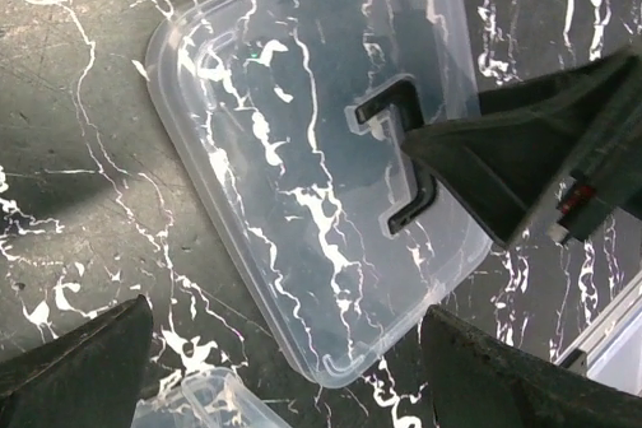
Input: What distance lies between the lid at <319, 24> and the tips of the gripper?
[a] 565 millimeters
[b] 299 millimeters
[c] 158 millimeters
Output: [c] 158 millimeters
